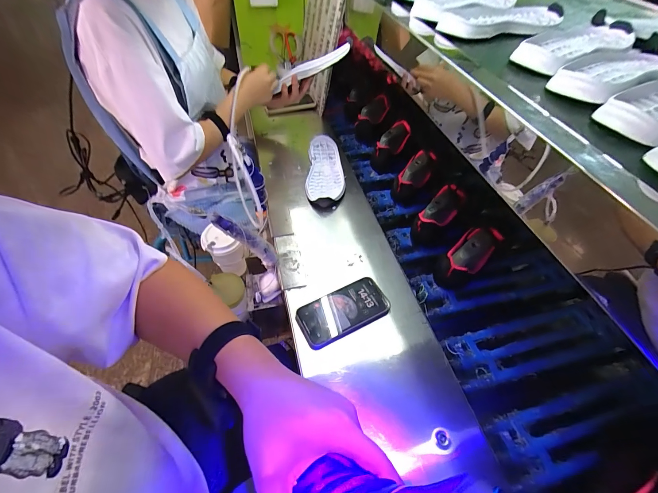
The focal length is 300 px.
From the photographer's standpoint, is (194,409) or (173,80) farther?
(173,80)

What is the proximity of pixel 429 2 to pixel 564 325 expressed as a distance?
2.344 feet

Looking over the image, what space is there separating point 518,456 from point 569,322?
30.5 centimetres

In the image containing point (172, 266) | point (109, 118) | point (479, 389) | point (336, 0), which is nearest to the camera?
point (172, 266)

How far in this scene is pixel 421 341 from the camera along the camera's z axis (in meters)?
0.530

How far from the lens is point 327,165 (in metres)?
0.830

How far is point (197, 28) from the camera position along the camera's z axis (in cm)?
77.0

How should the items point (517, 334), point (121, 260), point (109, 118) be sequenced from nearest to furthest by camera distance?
point (121, 260), point (517, 334), point (109, 118)

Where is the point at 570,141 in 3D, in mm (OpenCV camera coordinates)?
(250, -109, 312)

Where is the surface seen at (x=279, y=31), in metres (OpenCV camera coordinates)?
(-0.184, -0.802, 1.122)

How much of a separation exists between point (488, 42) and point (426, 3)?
0.178 m

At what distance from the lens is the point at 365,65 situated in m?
0.897

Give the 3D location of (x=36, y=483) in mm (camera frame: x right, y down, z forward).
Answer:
(-198, 160, 204)

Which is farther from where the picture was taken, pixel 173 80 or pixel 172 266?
pixel 173 80

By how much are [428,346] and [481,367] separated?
0.112 m

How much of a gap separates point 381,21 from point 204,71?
0.681 m

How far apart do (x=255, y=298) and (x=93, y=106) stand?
0.561 m

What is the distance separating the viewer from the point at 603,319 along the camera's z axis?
0.624m

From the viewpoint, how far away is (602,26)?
0.562m

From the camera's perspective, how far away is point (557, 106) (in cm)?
41.0

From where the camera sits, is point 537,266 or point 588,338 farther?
point 537,266

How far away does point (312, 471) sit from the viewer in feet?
0.756

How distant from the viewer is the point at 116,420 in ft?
0.895
